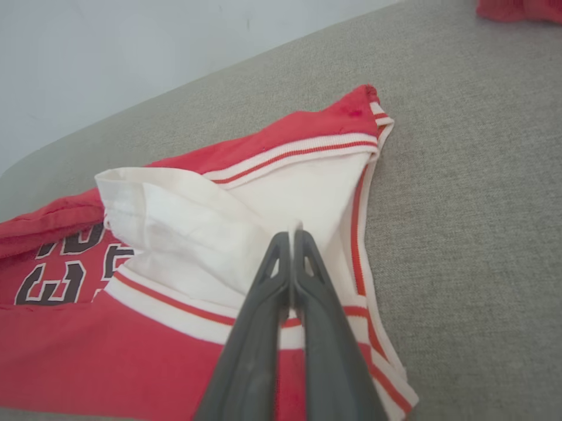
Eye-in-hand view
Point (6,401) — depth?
~16.2 centimeters.
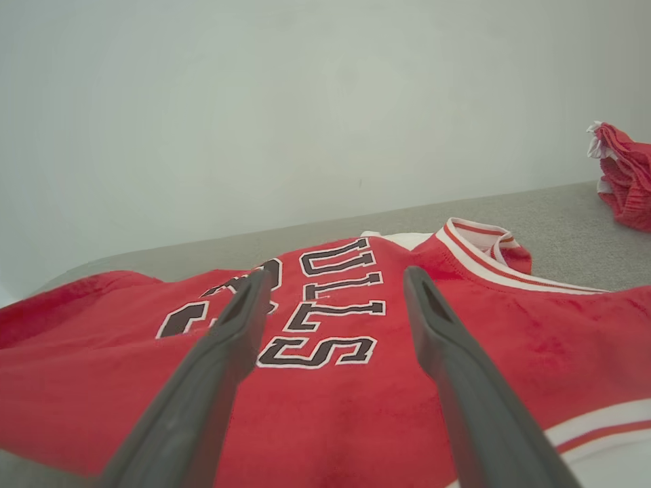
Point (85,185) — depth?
~78.2 centimeters.
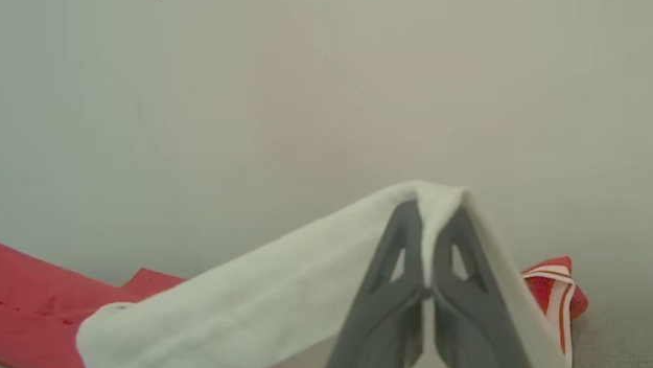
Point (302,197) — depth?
~60.6 centimeters.
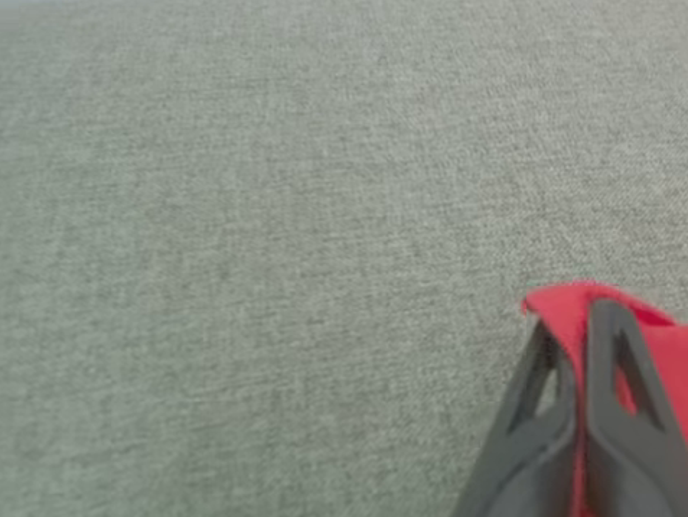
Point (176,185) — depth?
~17.7 centimeters.
